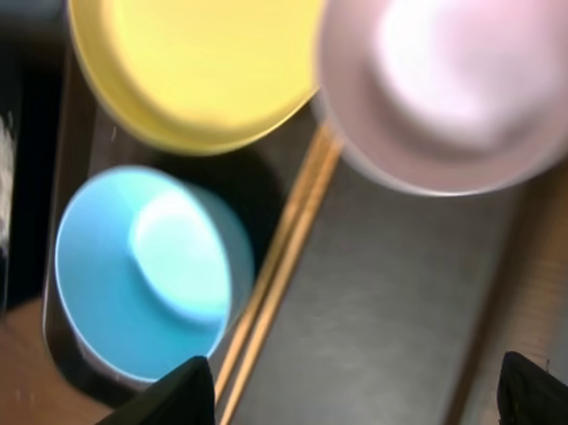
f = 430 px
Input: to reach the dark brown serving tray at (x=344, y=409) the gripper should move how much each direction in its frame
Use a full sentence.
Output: In the tool frame, the dark brown serving tray at (x=344, y=409) is offset from the fingertips by 0.1 in left, 5.2 in down and 4.7 in forward.
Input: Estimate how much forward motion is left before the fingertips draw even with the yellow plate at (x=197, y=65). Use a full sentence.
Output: The approach depth from the fingertips to the yellow plate is about 7.9 in.
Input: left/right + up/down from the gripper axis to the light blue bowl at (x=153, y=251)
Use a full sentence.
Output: To center the light blue bowl at (x=153, y=251) on the tool axis, the gripper moves 5.1 in left and 2.2 in down.
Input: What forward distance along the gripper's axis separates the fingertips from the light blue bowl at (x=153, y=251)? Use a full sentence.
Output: The axial distance from the jaws to the light blue bowl is 7.1 in.
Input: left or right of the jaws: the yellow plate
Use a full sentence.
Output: In this image, the yellow plate sits on the gripper's left.
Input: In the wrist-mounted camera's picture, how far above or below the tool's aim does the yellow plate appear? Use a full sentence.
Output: The vertical component of the yellow plate's offset from the gripper axis, in the wrist image, is 2.3 in up.
